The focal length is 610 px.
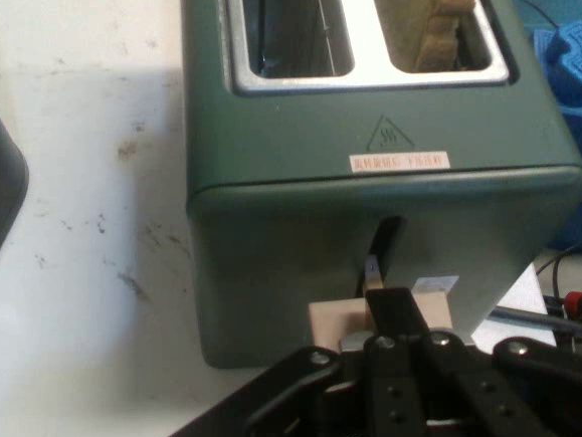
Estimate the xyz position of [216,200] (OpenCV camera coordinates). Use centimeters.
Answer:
(-2.2, -0.5, 17.8)

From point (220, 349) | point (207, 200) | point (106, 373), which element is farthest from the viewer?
point (106, 373)

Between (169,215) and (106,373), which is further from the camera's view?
(169,215)

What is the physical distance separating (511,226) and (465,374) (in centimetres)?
9.6

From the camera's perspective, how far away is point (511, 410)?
0.107 metres

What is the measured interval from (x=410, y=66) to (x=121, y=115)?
21.2cm

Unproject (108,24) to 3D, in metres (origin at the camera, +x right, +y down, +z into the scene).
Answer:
(-0.127, -0.135, 0.427)

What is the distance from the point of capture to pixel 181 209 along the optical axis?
0.351 m

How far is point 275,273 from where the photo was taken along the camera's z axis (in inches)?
8.39

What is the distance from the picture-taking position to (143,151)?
37.1cm

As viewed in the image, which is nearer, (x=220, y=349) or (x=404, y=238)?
(x=404, y=238)

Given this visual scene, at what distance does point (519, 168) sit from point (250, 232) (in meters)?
0.085

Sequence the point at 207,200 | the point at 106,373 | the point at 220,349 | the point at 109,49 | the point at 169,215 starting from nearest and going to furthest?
the point at 207,200 < the point at 220,349 < the point at 106,373 < the point at 169,215 < the point at 109,49

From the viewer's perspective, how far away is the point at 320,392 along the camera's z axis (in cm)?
13.0

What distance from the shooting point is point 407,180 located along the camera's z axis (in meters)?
0.183

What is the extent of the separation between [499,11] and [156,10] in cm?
28.4

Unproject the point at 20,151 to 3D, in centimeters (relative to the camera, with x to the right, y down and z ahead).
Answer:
(-16.1, -4.0, 36.3)

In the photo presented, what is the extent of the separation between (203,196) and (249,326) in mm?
92

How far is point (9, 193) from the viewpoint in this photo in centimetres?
32.6

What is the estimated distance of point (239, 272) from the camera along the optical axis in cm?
21.0

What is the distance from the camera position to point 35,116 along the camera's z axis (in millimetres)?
379

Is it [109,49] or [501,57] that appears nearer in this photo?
[501,57]

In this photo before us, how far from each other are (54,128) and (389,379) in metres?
0.315
